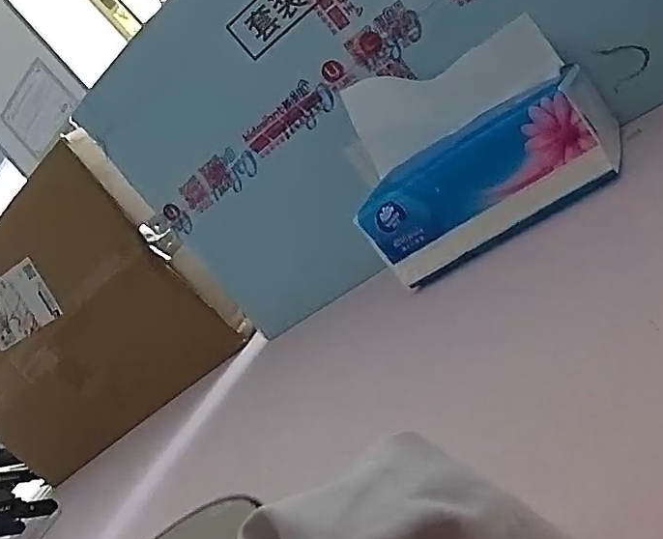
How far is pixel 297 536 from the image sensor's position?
0.130m

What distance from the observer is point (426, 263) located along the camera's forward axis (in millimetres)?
437

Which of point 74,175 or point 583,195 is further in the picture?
point 74,175

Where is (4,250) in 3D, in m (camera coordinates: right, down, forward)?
(-0.356, -0.033, 0.734)

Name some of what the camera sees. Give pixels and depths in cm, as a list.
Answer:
- cloth (413,519): 13.0 cm

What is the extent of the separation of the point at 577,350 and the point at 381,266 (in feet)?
1.084

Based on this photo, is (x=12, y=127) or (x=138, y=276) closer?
(x=138, y=276)

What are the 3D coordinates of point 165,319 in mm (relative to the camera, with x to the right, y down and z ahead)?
(-167, 47, 715)

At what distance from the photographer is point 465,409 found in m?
0.273

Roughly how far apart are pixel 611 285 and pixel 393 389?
0.388 ft

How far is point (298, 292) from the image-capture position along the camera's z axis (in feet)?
2.009

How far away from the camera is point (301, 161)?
55.4 centimetres

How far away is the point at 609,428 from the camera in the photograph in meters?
0.196

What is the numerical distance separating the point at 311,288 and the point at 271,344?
0.236 ft

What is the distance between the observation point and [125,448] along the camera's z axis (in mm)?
723

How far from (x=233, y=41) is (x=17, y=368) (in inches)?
19.56

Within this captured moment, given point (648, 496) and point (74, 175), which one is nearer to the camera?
point (648, 496)

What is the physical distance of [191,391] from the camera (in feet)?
2.383
